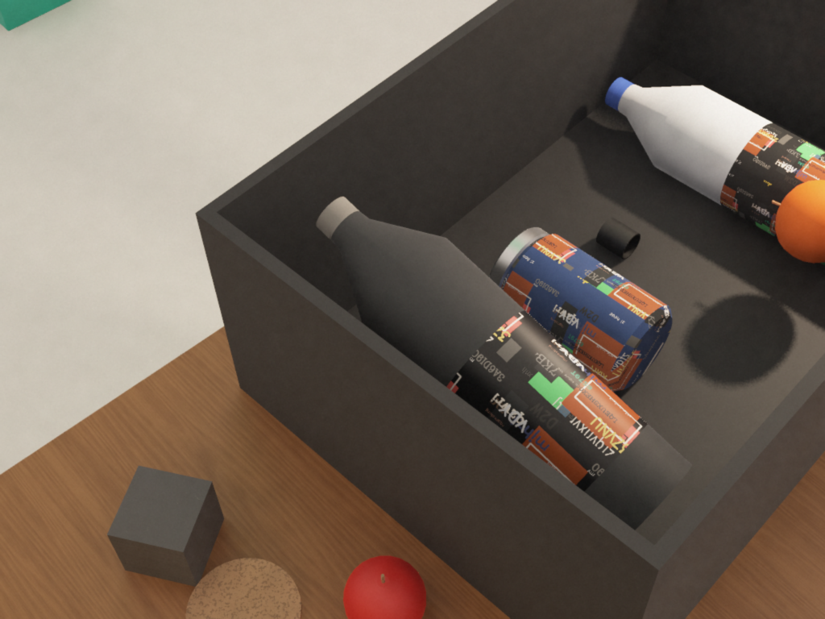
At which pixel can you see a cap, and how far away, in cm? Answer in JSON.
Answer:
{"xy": [618, 238], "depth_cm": 102.9}

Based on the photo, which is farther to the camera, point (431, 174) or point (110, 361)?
point (110, 361)

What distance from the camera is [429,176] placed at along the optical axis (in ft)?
3.255

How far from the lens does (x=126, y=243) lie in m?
2.245

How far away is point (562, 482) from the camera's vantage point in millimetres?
657

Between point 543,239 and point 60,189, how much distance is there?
1638 millimetres

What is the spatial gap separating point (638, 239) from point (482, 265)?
14.7 centimetres

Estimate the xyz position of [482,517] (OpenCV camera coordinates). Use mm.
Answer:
(47, 140, 758)

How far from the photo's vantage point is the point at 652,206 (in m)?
1.086

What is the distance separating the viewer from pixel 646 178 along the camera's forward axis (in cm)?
110.9

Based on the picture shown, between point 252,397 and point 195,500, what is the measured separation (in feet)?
0.471

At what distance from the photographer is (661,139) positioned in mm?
1057

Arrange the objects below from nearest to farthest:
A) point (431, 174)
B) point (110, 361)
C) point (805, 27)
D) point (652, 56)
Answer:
point (431, 174)
point (805, 27)
point (652, 56)
point (110, 361)

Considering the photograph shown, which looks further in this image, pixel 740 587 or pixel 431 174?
pixel 431 174

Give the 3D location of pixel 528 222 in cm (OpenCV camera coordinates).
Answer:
(11.1, -8.4, 107.7)

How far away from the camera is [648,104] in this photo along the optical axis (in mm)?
1077

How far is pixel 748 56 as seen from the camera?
1128 mm

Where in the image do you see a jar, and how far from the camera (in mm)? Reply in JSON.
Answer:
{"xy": [584, 305], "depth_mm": 912}

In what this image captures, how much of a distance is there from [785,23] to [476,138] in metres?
0.325
